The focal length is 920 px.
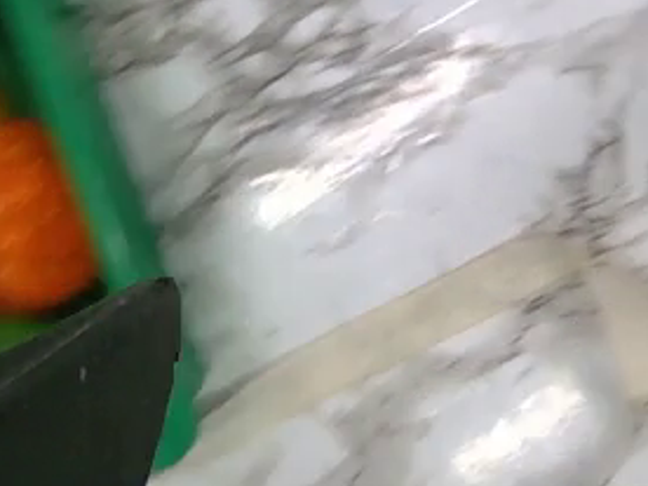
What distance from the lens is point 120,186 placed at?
388mm

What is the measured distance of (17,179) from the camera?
0.36 metres

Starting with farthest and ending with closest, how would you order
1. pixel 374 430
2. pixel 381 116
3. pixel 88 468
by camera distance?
1. pixel 374 430
2. pixel 381 116
3. pixel 88 468

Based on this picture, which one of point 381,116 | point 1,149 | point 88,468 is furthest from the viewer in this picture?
point 381,116

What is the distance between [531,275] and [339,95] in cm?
11.3

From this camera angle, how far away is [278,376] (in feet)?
1.39

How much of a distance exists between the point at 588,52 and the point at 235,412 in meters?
0.22

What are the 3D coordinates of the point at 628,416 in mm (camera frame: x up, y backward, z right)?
(-76, -390, 132)

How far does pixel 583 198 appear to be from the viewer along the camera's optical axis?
37.8 centimetres

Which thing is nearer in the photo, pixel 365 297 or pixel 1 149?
pixel 1 149

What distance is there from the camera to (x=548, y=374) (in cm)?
39.4

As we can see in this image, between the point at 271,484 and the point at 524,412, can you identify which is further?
the point at 271,484

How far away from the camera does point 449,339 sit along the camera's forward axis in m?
0.40

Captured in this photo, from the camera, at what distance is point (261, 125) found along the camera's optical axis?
0.40 m

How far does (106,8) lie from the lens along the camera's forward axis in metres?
0.41

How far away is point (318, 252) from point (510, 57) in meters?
0.12

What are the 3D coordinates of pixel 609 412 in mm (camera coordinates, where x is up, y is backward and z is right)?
(-74, -391, 124)

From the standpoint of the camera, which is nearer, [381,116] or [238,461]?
[381,116]

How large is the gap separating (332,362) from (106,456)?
28.9 cm

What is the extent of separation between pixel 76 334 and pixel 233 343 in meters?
0.30

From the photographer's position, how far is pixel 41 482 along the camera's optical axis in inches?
4.40

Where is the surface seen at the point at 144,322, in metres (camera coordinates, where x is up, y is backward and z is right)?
(-0.012, -0.143, -0.026)

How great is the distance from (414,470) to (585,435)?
7.8 cm
